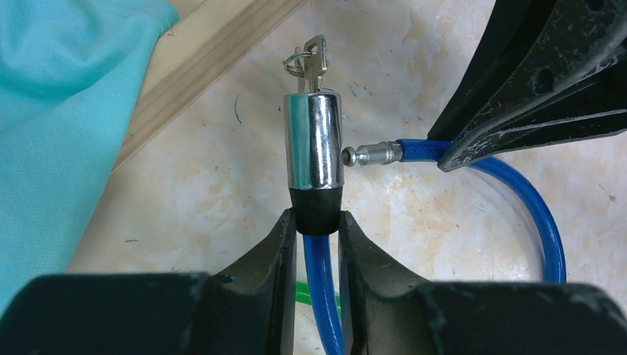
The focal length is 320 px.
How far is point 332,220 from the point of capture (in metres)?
0.138

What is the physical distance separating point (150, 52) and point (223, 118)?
0.065 metres

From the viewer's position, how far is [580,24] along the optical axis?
0.083 m

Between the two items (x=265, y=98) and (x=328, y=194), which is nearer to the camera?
(x=328, y=194)

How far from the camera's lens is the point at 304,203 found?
0.134 metres

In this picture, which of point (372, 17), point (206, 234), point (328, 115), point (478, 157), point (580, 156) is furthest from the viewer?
point (580, 156)

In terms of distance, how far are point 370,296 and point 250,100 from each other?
0.171 metres

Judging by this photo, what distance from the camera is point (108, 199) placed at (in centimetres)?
19.2

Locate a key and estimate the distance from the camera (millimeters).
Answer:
[314, 63], 135 millimeters

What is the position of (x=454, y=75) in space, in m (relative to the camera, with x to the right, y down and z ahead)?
(0.102, -0.077, 0.239)

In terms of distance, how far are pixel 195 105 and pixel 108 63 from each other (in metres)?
0.059

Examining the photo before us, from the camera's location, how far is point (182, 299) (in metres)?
0.032

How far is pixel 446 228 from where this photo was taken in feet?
0.766

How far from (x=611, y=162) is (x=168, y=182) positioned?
34.5cm

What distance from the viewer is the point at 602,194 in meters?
0.261

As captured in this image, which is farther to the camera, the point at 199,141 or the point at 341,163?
the point at 199,141

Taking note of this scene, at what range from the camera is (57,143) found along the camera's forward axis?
0.138m

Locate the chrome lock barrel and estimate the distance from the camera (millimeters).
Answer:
[314, 140], 128 millimeters

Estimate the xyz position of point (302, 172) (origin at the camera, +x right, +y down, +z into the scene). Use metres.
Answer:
(-0.007, -0.002, 0.131)
